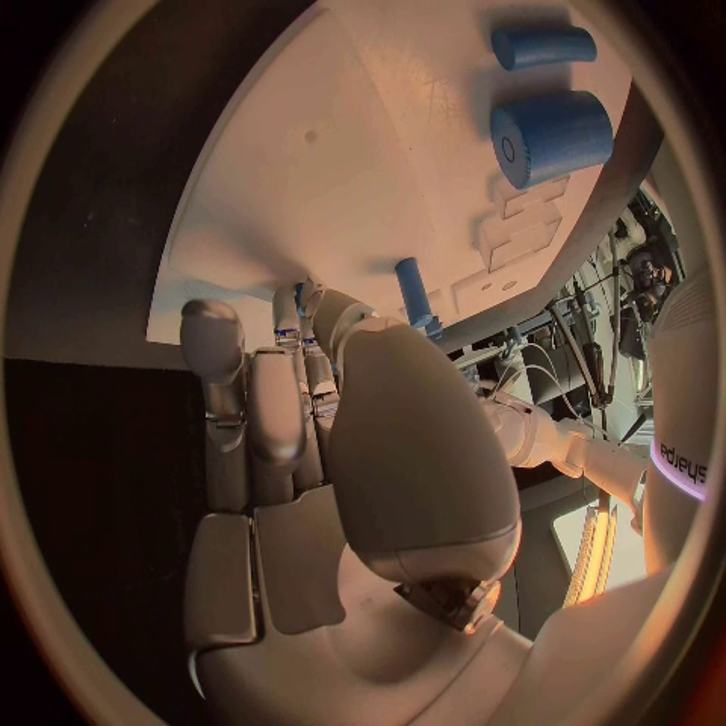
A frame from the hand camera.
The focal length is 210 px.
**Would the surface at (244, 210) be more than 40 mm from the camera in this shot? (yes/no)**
yes

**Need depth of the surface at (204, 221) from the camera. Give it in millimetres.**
70 mm

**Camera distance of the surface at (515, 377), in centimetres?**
140.7 cm

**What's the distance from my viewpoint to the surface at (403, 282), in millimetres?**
134 mm

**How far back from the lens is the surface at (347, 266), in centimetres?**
13.9 cm

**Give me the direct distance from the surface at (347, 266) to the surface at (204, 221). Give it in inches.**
3.7 in

